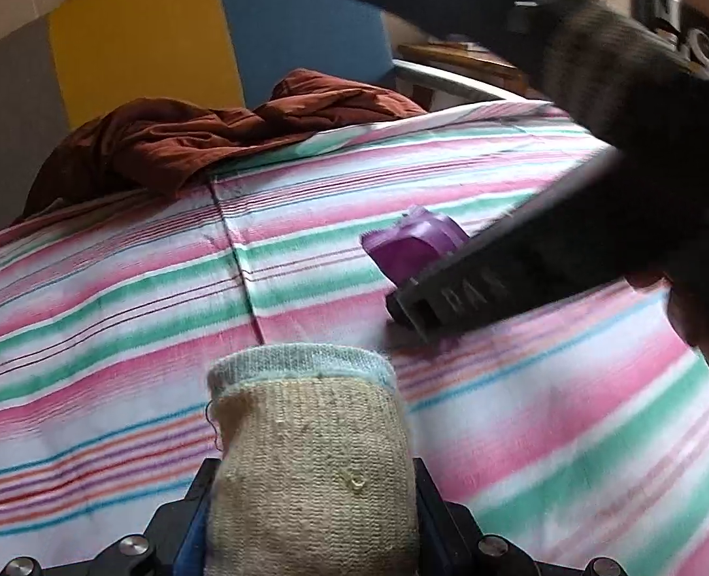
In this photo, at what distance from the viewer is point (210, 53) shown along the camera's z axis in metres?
0.72

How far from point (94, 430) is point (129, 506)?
0.140ft

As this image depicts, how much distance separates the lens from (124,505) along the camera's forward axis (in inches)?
4.25

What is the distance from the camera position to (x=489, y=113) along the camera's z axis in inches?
17.30

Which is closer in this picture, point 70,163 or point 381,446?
point 381,446

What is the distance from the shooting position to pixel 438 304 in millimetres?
101

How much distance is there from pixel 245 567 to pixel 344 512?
0.079 feet

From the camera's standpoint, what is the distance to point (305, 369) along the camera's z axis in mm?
98

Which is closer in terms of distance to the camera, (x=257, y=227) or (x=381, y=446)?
(x=381, y=446)

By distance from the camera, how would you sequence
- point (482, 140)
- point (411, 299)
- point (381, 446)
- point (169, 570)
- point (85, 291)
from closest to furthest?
point (169, 570) → point (381, 446) → point (411, 299) → point (85, 291) → point (482, 140)

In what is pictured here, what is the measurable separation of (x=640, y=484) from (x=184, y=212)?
31.6cm

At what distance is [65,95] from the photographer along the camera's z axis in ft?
2.05

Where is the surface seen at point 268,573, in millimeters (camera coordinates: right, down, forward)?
(-16, 56, 63)

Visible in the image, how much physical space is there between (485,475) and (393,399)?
2.01 inches

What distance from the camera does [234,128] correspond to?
0.32 metres

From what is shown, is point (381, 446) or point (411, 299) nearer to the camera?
point (381, 446)

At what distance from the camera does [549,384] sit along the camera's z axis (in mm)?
151

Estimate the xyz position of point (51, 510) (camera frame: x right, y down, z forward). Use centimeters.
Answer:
(-11.6, 8.1, 10.3)

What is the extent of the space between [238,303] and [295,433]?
0.392ft

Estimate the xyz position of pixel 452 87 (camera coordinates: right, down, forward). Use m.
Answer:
(0.209, -0.423, 0.748)

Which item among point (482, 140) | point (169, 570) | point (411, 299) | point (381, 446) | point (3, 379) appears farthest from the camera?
point (482, 140)

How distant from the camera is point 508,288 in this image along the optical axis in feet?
0.27

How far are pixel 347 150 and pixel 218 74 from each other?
589 mm
